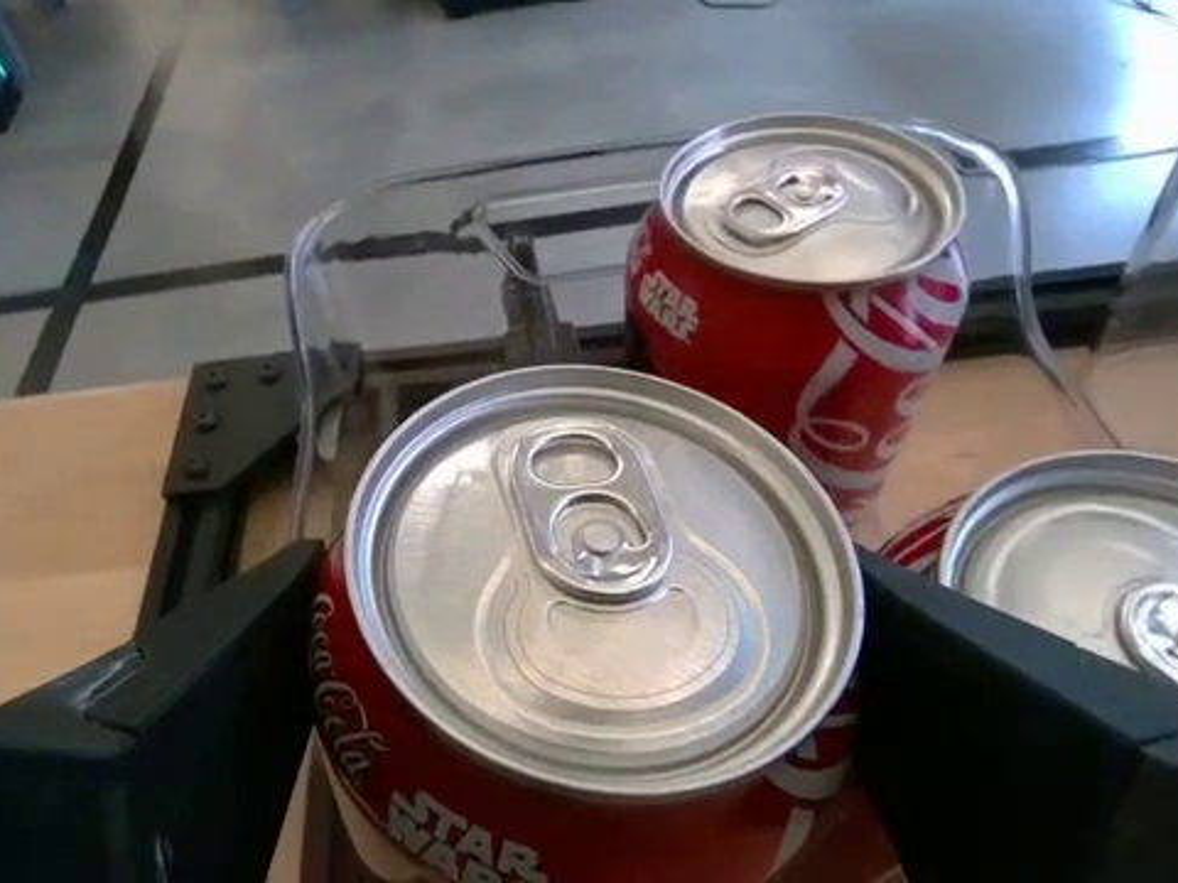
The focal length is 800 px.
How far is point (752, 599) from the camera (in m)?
0.082
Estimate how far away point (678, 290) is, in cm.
14.7
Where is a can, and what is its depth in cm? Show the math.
Location: (585, 626)
Edge pixels: (312, 624), (860, 624)
Apparent span = 860 - 312 = 548 px
Real span ≈ 5.7 cm
Depth = focal length * real span / apparent span = 800 * 5.7 / 548 = 8.3 cm
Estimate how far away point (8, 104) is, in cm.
244.4
